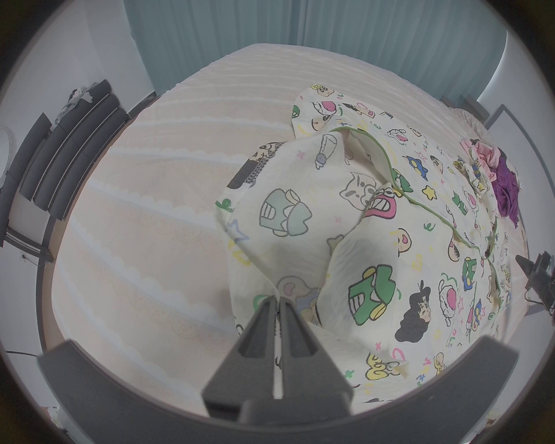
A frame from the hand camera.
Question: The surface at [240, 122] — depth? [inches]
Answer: 7.5 inches

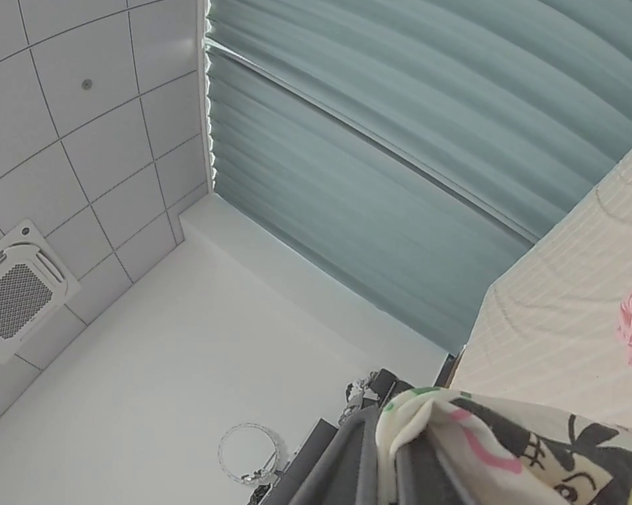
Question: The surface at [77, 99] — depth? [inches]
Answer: 70.2 inches

